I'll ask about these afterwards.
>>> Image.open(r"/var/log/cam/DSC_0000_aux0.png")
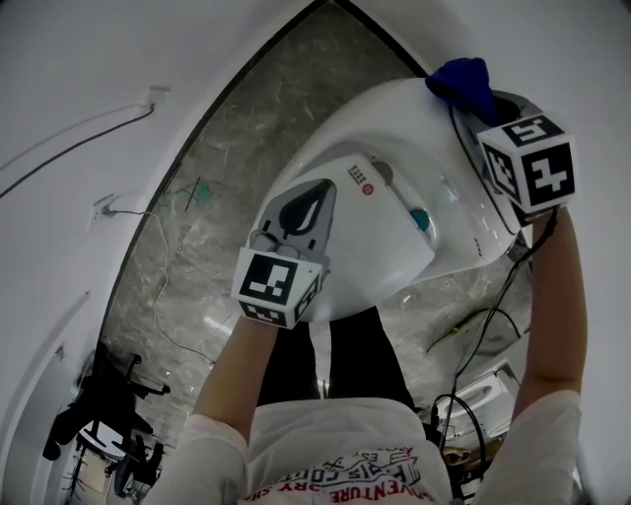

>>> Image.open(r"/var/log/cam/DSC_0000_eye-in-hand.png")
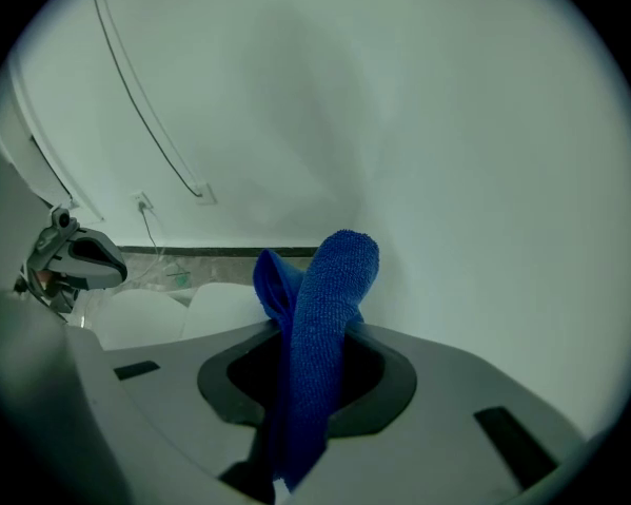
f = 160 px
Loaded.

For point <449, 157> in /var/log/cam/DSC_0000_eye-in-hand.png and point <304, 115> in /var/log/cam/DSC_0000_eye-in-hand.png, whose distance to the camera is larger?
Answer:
Point <304, 115> in /var/log/cam/DSC_0000_eye-in-hand.png.
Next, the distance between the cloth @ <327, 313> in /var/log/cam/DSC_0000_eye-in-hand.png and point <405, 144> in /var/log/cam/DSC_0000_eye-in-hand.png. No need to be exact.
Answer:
Approximately 0.39 m.
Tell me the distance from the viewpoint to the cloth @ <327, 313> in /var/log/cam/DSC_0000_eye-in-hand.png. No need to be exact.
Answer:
Approximately 0.08 m.
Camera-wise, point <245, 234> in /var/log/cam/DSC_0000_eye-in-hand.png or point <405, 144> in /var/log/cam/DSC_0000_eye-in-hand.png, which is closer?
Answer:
Point <405, 144> in /var/log/cam/DSC_0000_eye-in-hand.png.
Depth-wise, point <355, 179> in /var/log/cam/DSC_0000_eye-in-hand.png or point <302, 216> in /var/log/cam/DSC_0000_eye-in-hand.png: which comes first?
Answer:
Point <355, 179> in /var/log/cam/DSC_0000_eye-in-hand.png.
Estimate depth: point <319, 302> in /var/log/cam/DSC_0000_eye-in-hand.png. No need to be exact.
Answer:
Approximately 0.08 m.
